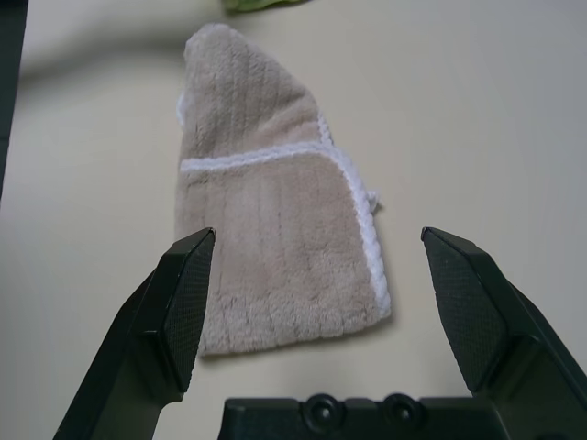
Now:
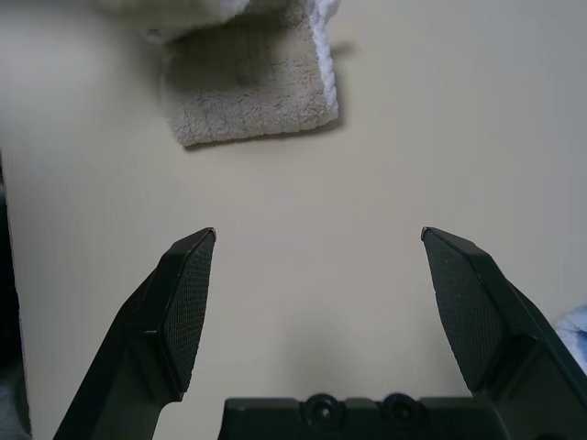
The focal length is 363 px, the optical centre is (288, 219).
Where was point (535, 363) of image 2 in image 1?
on the gripper
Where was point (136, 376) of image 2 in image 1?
on the gripper
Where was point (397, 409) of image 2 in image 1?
on the gripper
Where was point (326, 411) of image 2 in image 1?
on the gripper
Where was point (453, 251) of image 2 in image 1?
on the gripper
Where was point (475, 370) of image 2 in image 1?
on the gripper
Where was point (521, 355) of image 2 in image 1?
on the gripper
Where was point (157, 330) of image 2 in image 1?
on the gripper
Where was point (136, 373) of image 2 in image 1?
on the gripper
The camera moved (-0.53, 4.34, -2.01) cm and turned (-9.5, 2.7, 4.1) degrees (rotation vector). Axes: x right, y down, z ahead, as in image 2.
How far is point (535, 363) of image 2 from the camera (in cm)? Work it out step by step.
In image 1: it moves with the camera, so can't triangulate
Depth ≈ 7.2 cm
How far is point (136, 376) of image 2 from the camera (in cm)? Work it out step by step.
In image 1: it moves with the camera, so can't triangulate
Depth ≈ 7.5 cm
